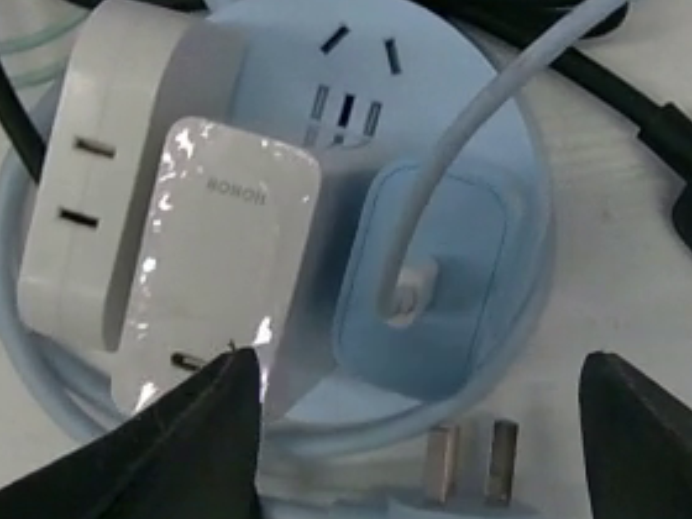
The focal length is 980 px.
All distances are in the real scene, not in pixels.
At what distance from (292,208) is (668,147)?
10.3cm

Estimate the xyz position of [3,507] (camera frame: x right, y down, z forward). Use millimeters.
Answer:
(-31, 22, 90)

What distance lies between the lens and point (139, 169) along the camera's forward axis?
0.544ft

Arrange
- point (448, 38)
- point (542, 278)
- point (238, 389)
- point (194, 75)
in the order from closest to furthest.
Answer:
point (238, 389) < point (194, 75) < point (448, 38) < point (542, 278)

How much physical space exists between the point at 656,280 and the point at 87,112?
5.53 inches

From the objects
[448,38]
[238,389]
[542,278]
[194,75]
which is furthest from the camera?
[542,278]

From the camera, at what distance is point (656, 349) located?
0.235 meters

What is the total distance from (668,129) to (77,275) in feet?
0.439

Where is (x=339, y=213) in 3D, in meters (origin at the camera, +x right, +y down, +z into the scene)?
(-0.001, -0.008, 0.175)

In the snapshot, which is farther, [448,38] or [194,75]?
[448,38]

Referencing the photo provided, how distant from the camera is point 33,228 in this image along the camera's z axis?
6.64 inches

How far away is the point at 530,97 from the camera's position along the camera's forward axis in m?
0.238

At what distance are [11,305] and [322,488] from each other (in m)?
0.095

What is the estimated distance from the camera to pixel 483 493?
0.243 metres

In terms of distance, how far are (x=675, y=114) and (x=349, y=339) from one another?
96 millimetres

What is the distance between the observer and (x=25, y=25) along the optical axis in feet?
0.866

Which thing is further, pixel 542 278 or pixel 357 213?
pixel 542 278

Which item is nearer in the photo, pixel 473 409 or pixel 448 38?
pixel 448 38

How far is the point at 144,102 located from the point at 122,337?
0.132 feet

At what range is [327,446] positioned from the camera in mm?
249

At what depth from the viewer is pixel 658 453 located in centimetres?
10.1

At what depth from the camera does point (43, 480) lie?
0.097 metres

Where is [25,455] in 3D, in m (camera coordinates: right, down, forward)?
(-0.086, 0.053, 0.269)
